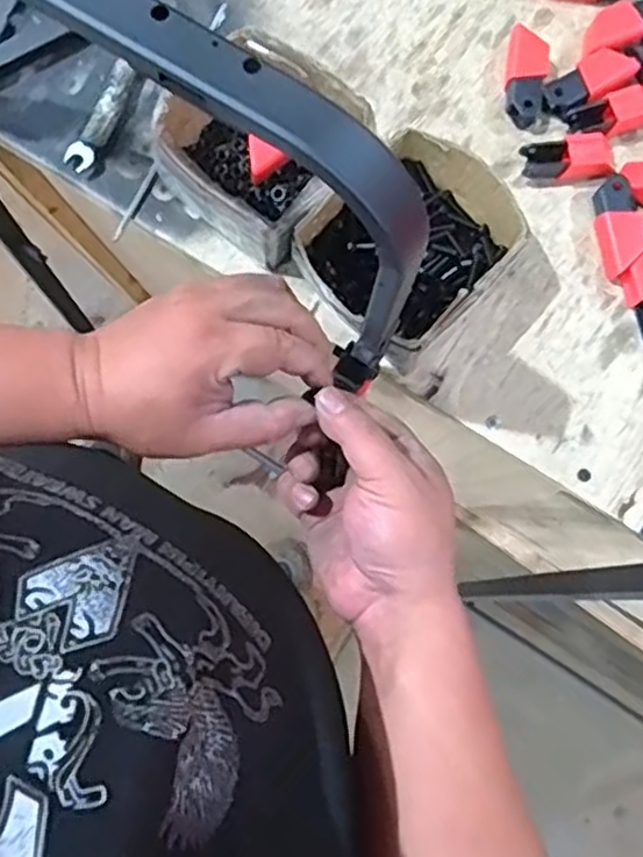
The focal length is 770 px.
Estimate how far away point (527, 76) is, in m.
0.686
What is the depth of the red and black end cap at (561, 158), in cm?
68.7
